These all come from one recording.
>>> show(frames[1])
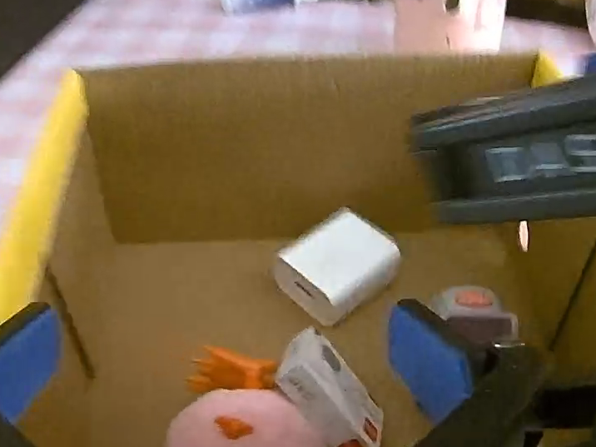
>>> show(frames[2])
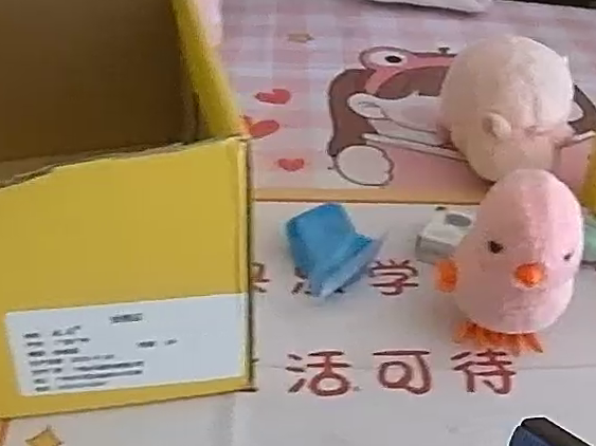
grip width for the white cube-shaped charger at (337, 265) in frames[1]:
5.9 cm.
